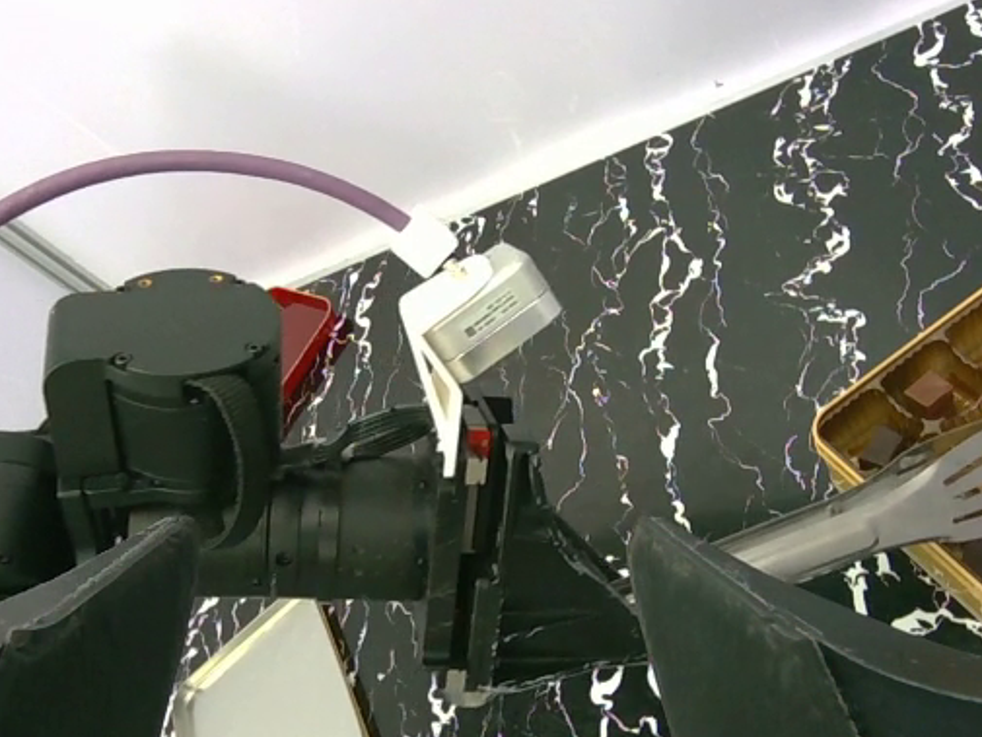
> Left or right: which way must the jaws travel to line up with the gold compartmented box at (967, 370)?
right
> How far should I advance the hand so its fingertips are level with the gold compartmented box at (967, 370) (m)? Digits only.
0.220
